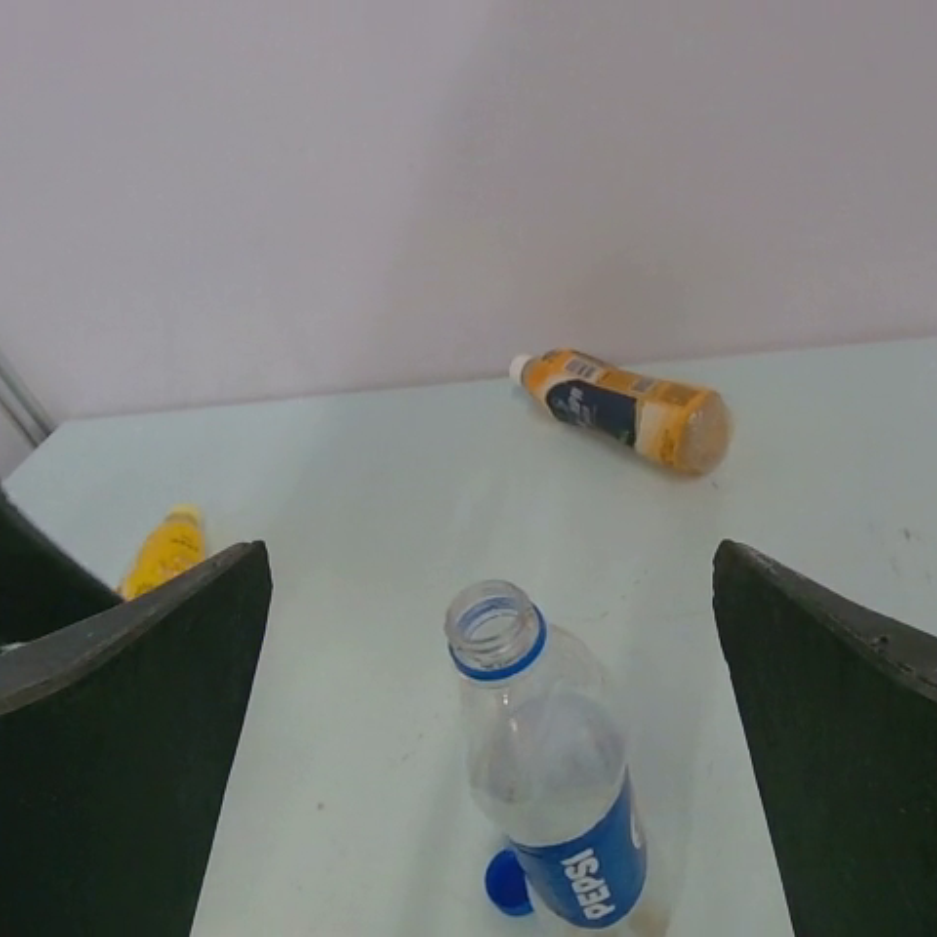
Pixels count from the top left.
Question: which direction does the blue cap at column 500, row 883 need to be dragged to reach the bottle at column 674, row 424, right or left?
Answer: right

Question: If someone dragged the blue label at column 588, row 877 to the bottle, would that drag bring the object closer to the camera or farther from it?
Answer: farther

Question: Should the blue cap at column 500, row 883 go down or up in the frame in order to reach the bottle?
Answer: up

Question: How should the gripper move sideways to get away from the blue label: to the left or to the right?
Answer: left

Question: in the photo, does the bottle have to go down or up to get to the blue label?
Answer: down

